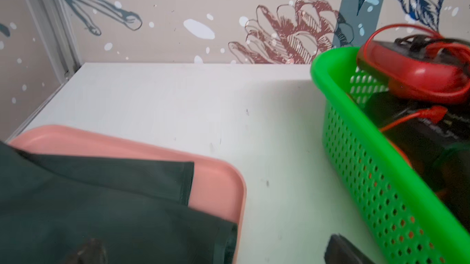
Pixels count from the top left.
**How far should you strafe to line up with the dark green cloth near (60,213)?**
Left: 12.6 cm

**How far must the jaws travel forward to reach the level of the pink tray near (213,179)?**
Around 12.3 cm

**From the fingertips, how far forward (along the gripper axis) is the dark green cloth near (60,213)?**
Around 7.3 cm

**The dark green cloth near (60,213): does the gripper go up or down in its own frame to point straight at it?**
Down

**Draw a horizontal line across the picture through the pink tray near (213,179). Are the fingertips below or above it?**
Below

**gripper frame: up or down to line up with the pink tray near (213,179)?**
Down

